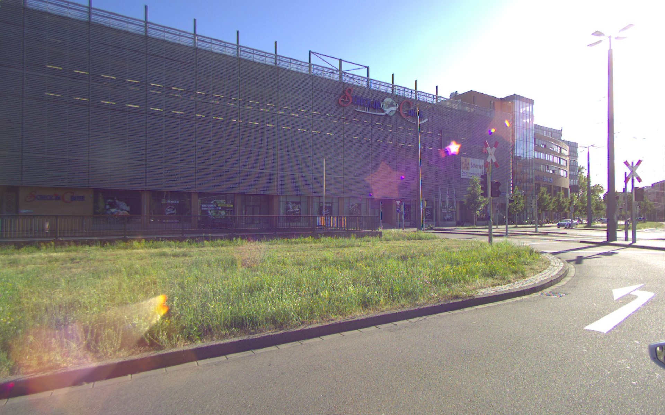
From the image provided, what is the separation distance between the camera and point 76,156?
119 ft

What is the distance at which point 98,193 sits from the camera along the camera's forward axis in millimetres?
37504

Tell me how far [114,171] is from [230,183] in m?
12.7

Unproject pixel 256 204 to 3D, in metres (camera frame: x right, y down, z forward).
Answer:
(-11.20, -0.73, 48.63)

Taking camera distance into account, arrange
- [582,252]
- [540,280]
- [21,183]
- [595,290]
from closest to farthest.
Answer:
[595,290] → [540,280] → [582,252] → [21,183]

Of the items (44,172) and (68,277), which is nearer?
(68,277)

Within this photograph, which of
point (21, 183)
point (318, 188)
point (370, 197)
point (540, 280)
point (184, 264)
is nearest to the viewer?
point (540, 280)

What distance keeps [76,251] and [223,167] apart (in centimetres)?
3206

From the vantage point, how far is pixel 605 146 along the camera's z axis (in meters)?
21.1

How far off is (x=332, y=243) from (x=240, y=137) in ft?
108

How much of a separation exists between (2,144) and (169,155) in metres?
14.7

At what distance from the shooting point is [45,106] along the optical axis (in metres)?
34.8

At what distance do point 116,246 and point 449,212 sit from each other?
197 feet

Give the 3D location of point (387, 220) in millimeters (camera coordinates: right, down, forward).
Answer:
(9031, 1743, 59318)

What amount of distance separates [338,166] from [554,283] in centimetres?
4599

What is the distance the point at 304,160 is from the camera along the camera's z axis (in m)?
49.7

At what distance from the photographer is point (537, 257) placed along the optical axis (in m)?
11.4

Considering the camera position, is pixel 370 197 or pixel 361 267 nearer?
pixel 361 267

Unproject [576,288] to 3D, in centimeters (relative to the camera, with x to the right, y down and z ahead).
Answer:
(511, 159, 721)

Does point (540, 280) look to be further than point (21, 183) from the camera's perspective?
No

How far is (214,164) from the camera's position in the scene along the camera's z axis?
142 ft

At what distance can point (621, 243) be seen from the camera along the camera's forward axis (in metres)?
17.6

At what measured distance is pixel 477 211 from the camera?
70.3 metres
